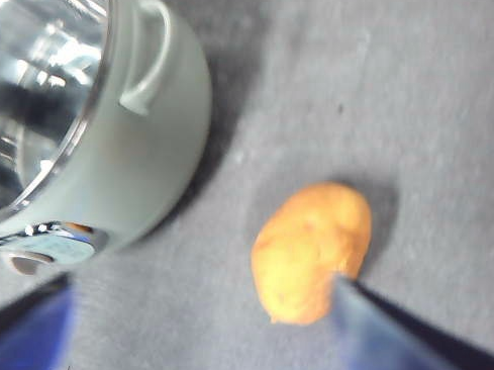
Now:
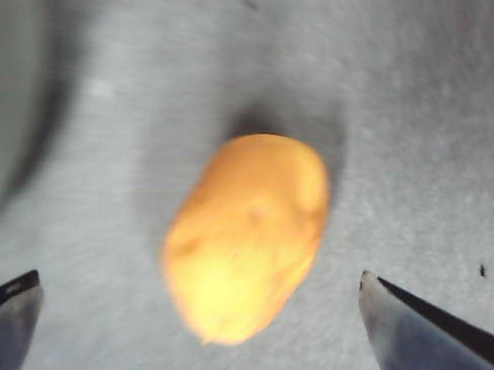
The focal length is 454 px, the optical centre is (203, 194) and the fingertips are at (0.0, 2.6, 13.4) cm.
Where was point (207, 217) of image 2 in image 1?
[278, 225]
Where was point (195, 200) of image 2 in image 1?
[274, 217]
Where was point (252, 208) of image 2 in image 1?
[307, 220]
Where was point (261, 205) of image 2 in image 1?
[313, 219]
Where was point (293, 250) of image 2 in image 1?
[330, 250]
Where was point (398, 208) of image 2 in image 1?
[435, 254]
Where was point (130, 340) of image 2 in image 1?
[229, 328]
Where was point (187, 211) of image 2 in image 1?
[268, 223]
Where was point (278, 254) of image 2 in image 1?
[320, 252]
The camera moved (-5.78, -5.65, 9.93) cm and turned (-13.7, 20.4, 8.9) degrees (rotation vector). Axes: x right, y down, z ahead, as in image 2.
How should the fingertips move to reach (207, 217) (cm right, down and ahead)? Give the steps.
Same point in image 1: (278, 225)
Lens distortion: small
Without the rotation = (278, 225) rotated by (13.7, -20.4, -8.9) degrees = (110, 115)
Shift in y = 115 - 217 = -102 px
Pixels from centre = 115 - 194 = -79 px
Depth = (focal length * move down - pixels from centre * move ahead) / shift = (454 * (-5.65) - (-79) * 9.93) / (-102) = (-2565.1 - (-784.47)) / (-102) = -1780.63 / (-102) = 17.5 cm
Right of the camera = (x - centre x) * depth / focal length = (207 - 203) * 17.5 / 454 = 0.2 cm
Down from the camera = (y - centre y) * depth / focal length = (217 - 194) * 17.5 / 454 = 0.9 cm
From the fingertips = (right, down, depth) - fingertips = (0.2, 0.9, 17.5) - (0.0, 2.6, 13.4) = (0.2, -1.7, 4.1) cm
Is that point where the fingertips would close? no
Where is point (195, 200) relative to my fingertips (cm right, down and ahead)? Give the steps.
Same point in image 1: (274, 217)
Lens distortion: small
Without the rotation = (274, 217) rotated by (13.7, -20.4, -8.9) degrees = (104, 108)
Shift in y = 108 - 200 = -92 px
Pixels from centre = 108 - 194 = -86 px
Depth = (focal length * move down - pixels from centre * move ahead) / shift = (454 * (-5.65) - (-86) * 9.93) / (-92) = (-2565.1 - (-853.98)) / (-92) = -1711.12 / (-92) = 18.6 cm
Right of the camera = (x - centre x) * depth / focal length = (195 - 203) * 18.6 / 454 = -0.3 cm
Down from the camera = (y - centre y) * depth / focal length = (200 - 194) * 18.6 / 454 = 0.2 cm
From the fingertips = (right, down, depth) - fingertips = (-0.3, 0.2, 18.6) - (0.0, 2.6, 13.4) = (-0.3, -2.4, 5.2) cm
Is that point where the fingertips would close? no
